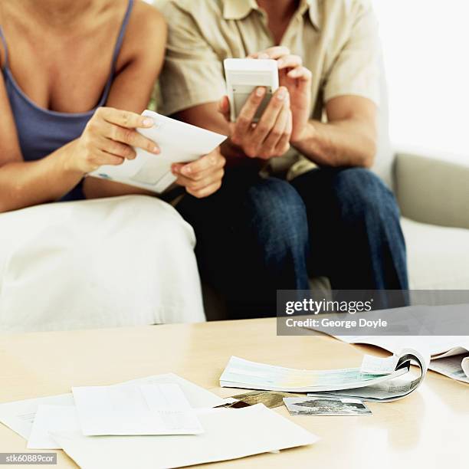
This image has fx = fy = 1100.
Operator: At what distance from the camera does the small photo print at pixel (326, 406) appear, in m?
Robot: 1.248 m
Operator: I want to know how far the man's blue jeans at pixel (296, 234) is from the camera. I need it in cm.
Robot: 187.1 cm
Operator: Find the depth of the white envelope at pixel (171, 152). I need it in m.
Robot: 1.706 m
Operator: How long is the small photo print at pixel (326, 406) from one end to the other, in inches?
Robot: 3.7 in
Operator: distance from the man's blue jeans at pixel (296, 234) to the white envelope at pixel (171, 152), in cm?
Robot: 29.2 cm
